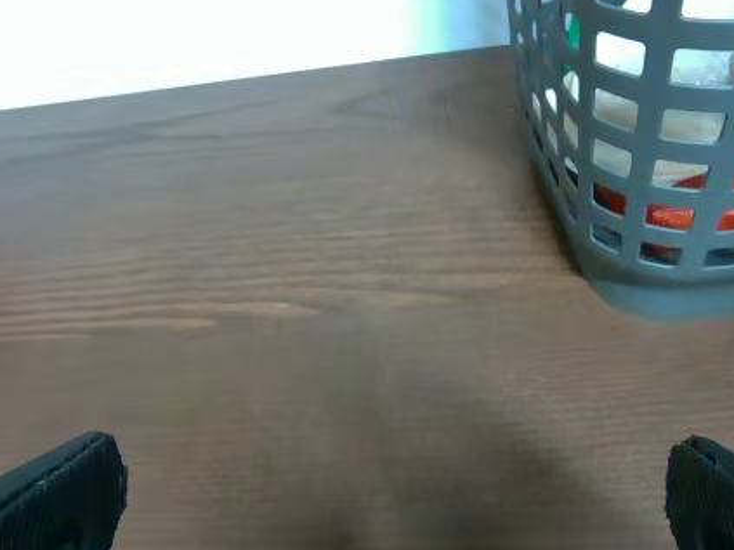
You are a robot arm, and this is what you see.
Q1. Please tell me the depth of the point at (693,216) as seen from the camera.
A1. It's roughly 8.9in from the lens.

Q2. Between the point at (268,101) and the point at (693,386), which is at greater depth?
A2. The point at (268,101) is farther.

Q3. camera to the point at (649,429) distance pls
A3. It's roughly 9.5in from the lens.

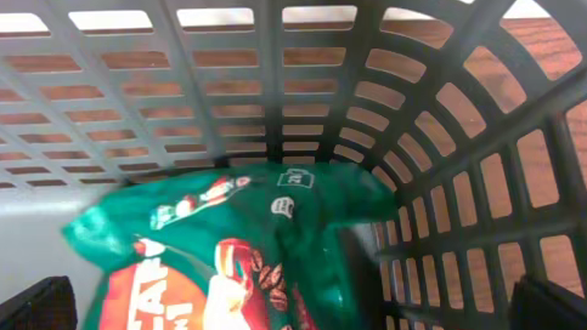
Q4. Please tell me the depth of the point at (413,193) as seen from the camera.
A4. It's roughly 8.4in from the lens.

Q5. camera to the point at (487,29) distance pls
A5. It's roughly 5.1in from the lens.

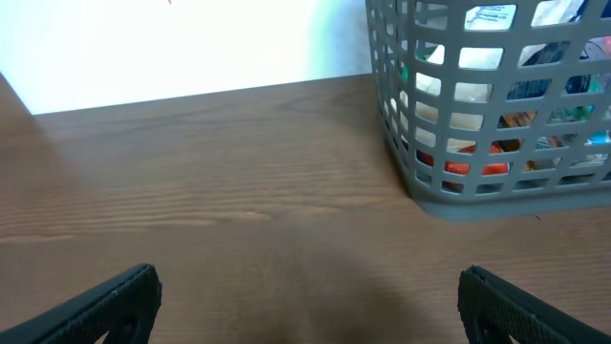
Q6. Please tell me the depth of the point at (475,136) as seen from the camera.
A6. It's roughly 8.6in from the lens.

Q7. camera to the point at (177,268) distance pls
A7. It's roughly 11.5in from the lens.

